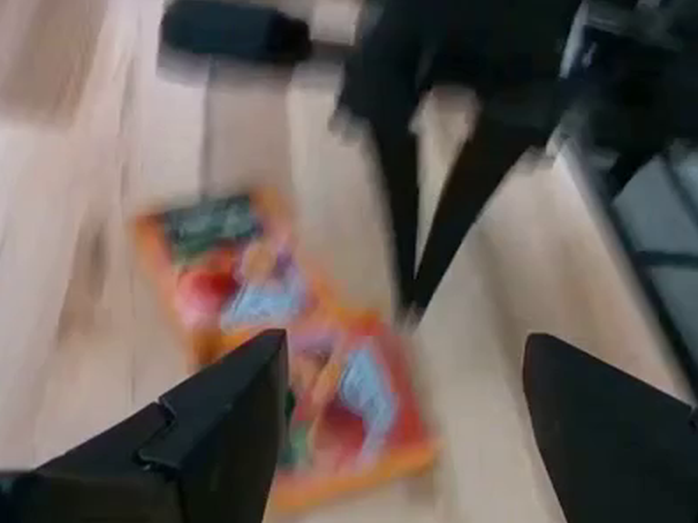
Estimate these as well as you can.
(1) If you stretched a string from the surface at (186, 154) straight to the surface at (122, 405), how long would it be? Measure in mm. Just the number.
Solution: 124
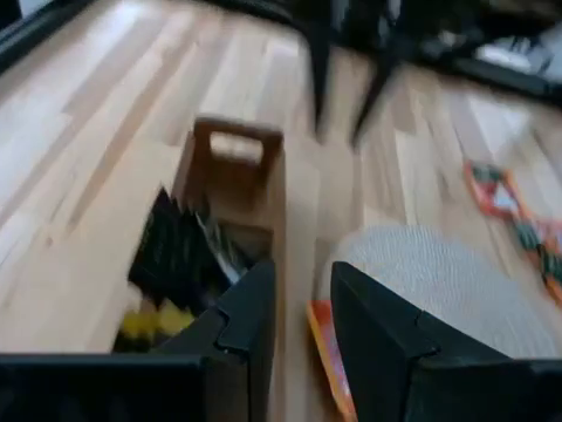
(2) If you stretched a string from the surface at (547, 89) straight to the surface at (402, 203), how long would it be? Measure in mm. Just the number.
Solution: 449
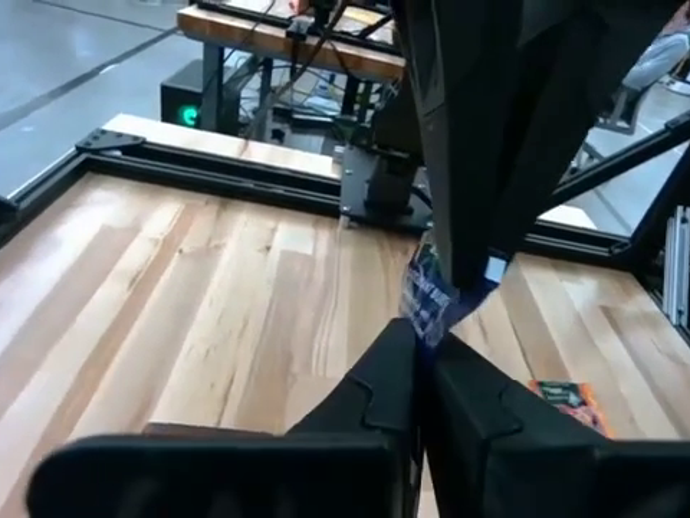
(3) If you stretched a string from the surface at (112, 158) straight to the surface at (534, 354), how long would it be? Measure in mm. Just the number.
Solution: 536
